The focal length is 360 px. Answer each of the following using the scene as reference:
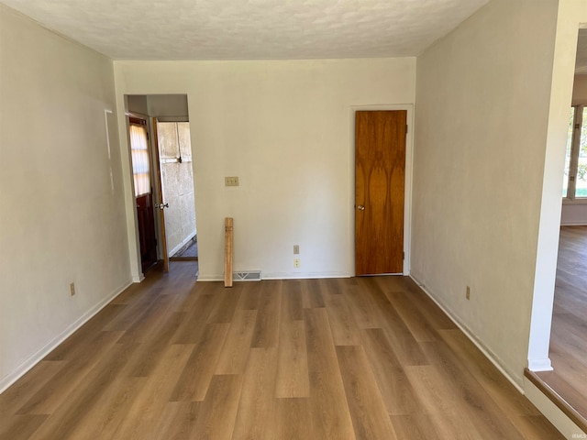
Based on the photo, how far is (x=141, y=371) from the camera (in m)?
2.55

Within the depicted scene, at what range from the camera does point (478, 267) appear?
9.02 ft

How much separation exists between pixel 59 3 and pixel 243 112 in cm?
198

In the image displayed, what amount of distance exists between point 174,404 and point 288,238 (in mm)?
2451

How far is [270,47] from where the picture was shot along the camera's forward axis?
354 centimetres

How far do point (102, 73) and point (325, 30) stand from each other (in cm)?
234

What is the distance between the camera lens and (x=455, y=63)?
3109 mm

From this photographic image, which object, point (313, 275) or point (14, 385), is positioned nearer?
point (14, 385)

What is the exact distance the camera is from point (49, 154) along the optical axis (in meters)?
2.87

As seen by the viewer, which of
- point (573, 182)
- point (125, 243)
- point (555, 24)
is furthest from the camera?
point (573, 182)

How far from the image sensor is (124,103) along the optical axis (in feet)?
13.4

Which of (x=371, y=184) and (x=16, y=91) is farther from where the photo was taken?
(x=371, y=184)

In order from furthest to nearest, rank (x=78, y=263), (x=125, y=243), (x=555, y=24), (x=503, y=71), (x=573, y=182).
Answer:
(x=573, y=182) → (x=125, y=243) → (x=78, y=263) → (x=503, y=71) → (x=555, y=24)

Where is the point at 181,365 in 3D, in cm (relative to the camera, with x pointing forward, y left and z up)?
(262, 81, -105)

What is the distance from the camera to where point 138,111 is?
463 cm

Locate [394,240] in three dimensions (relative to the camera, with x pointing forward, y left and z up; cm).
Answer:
(439, -123, -25)

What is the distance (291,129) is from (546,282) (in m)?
2.92

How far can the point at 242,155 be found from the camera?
4.21 metres

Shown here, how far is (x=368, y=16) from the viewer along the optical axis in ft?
9.16

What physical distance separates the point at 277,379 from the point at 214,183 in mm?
2501

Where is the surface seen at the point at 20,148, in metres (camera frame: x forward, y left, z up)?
(2.55, 1.93, 0.50)

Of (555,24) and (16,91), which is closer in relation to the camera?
(555,24)

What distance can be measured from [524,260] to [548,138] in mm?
725
